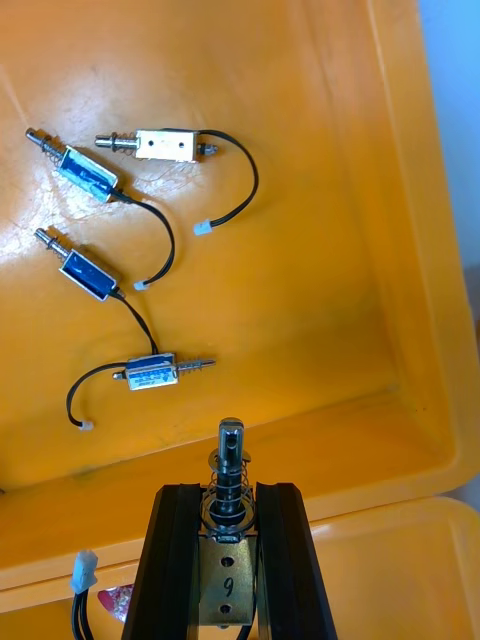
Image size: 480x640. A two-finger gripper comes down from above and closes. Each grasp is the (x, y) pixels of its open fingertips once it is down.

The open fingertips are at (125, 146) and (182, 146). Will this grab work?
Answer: No

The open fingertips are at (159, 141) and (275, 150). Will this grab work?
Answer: No

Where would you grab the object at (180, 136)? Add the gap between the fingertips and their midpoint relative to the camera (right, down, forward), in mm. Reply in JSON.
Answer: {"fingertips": [[169, 107], [173, 182]], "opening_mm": 36, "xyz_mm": [-30, -84, 200]}

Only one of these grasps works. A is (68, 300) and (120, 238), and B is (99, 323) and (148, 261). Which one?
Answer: A

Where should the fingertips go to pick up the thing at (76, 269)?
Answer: [[83, 300], [123, 254]]

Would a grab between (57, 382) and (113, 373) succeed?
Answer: No

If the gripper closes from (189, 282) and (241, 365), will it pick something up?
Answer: No

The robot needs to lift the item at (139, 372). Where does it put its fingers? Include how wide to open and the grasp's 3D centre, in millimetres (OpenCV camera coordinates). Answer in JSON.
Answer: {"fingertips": [[103, 340], [146, 398]], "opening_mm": 46, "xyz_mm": [-66, 37, 246]}

